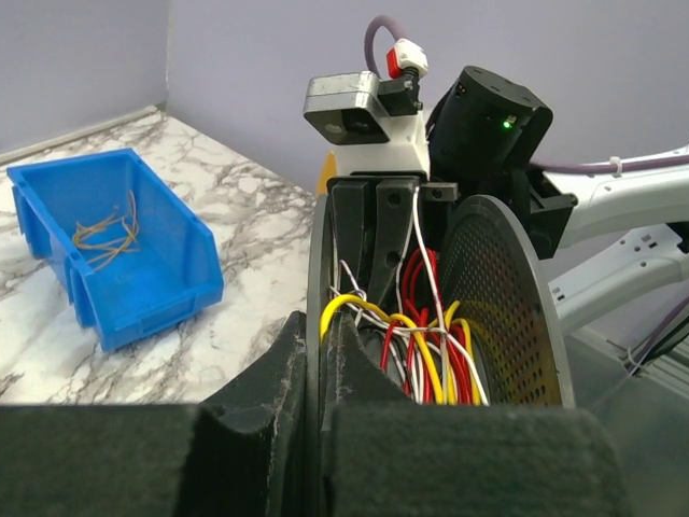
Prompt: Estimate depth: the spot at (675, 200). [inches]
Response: Approximately 15.8 in

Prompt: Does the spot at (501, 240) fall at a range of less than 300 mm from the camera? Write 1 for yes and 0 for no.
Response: 1

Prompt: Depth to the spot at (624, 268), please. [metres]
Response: Approximately 0.483 m

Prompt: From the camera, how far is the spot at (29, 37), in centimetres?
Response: Approximately 69.1 cm

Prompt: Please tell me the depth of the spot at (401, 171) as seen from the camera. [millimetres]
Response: Approximately 280 mm

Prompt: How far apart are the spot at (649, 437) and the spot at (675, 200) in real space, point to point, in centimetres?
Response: Approximately 44.8 cm

